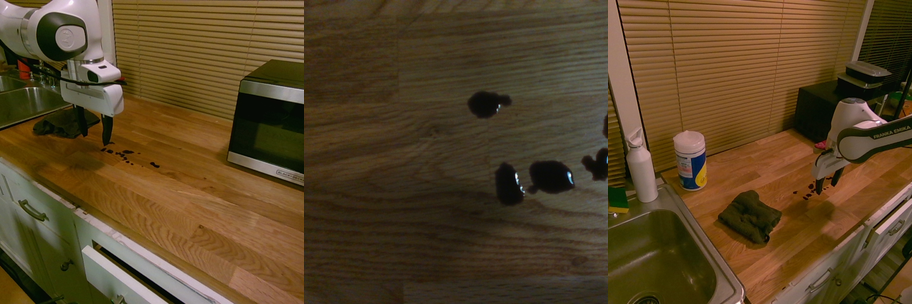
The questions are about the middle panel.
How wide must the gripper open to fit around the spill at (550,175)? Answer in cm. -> Somewhere near 2.4 cm.
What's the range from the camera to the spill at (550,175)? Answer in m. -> Looks like 0.223 m.
